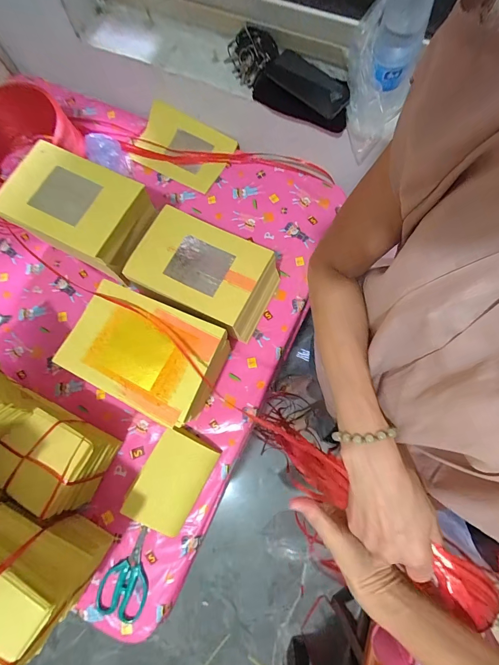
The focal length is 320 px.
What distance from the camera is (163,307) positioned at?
527mm

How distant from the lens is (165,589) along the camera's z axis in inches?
21.57

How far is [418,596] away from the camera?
0.300m

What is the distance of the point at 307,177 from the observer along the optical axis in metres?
0.738

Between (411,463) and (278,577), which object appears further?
(278,577)

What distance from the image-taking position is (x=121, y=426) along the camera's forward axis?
626 mm

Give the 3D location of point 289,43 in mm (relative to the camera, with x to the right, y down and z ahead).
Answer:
(75, -546, 601)

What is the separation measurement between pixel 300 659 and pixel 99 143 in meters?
1.646

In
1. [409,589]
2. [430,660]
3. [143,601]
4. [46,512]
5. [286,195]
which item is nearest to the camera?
[430,660]

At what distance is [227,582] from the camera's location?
117.2 centimetres

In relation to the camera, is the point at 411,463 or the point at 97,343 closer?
the point at 411,463

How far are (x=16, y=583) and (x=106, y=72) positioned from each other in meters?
1.107

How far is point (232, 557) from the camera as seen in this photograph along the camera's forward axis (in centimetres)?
120.7

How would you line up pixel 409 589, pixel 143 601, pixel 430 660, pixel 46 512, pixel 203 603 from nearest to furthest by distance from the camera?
1. pixel 430 660
2. pixel 409 589
3. pixel 46 512
4. pixel 143 601
5. pixel 203 603

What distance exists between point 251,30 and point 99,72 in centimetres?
51.3

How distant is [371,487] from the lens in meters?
0.293

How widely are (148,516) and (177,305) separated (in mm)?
369

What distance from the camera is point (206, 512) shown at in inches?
22.75

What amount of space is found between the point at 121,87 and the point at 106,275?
0.597 meters

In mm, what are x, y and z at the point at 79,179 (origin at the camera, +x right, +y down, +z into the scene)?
(-307, -277, 575)

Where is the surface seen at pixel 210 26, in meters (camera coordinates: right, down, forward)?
(-0.082, -0.652, 0.678)

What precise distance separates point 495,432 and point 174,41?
3.044 ft
